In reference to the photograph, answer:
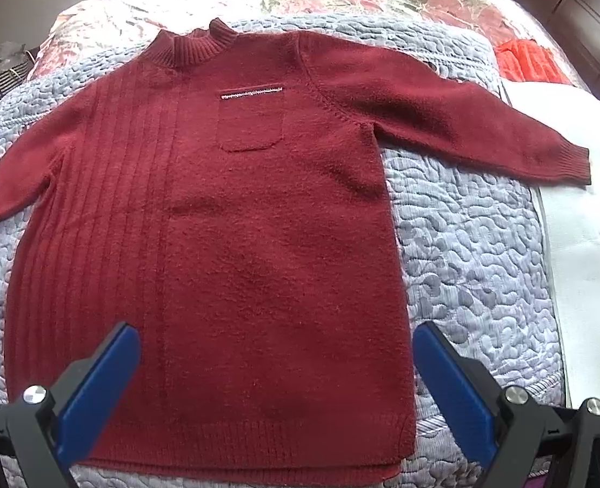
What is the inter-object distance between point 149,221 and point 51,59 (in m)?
1.048

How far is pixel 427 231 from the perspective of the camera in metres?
0.354

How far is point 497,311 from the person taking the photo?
1.081 ft

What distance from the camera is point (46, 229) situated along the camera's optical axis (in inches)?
12.98

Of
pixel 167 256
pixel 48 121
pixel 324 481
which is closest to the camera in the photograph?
pixel 324 481

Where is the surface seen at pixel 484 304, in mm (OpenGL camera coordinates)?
(209, -69, -332)

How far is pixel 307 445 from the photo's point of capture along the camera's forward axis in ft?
0.871

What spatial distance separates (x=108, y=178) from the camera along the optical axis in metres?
0.368

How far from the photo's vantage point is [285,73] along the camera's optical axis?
410 millimetres

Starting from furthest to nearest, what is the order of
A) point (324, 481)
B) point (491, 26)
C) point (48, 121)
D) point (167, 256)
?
1. point (491, 26)
2. point (48, 121)
3. point (167, 256)
4. point (324, 481)

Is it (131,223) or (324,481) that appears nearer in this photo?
(324,481)

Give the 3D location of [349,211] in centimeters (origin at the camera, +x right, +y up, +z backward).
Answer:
(5.2, 3.4, -34.9)

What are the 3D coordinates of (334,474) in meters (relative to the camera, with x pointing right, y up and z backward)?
(0.036, -0.215, -0.256)

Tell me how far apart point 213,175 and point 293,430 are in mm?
282

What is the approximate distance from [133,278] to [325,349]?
205mm

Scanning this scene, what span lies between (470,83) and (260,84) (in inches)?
12.09

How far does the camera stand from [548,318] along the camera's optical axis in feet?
1.127

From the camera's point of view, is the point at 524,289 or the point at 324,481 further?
the point at 524,289

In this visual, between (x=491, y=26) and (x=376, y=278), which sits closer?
(x=376, y=278)

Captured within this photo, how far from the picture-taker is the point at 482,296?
33.5cm

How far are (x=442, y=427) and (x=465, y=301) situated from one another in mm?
137

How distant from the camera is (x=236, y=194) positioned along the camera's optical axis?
355 millimetres

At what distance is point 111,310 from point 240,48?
1.265ft
